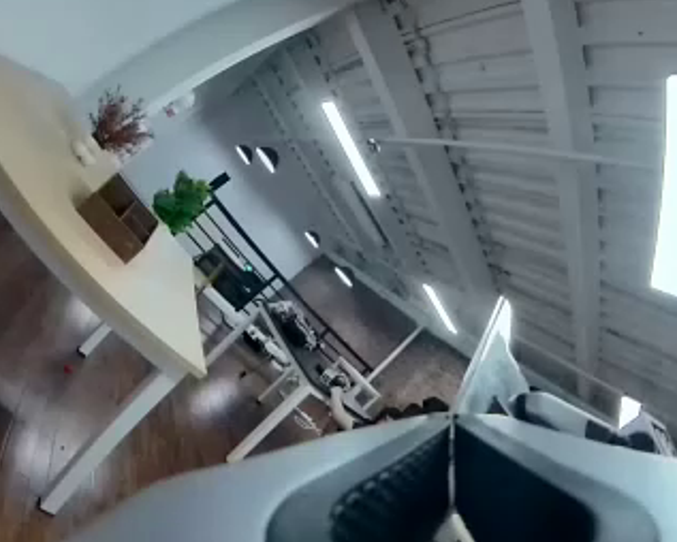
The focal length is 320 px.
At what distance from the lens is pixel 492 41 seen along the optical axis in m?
1.682

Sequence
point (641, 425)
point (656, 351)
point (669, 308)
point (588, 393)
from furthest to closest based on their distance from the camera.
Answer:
point (588, 393) > point (656, 351) > point (669, 308) > point (641, 425)

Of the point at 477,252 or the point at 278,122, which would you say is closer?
the point at 477,252

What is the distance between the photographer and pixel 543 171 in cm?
205.5

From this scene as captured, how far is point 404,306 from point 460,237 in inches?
75.78

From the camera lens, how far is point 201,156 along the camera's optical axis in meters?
5.467

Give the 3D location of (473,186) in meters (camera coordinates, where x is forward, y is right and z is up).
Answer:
(2.975, 1.313, 0.865)

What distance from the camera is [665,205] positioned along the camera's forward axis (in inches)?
34.26

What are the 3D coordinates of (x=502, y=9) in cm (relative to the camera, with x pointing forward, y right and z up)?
(144.8, 87.4, 163.3)

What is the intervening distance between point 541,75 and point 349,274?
4292 millimetres

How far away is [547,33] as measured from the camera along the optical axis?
1.100m

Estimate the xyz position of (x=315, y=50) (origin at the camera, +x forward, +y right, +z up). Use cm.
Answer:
(370.1, -45.4, 272.9)

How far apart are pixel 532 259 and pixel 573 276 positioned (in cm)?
83.5

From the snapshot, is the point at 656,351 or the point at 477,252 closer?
the point at 656,351

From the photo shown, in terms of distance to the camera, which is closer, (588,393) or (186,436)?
(186,436)

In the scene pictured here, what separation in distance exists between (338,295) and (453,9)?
4155 millimetres

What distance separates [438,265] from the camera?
184.95 inches

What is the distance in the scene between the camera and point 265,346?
14.058ft

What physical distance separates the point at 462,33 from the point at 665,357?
3431 millimetres

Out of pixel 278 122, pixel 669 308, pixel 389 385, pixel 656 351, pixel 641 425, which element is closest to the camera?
pixel 641 425

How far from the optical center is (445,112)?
2575 mm

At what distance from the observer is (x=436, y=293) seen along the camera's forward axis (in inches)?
184.56

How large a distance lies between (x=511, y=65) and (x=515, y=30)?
243 millimetres
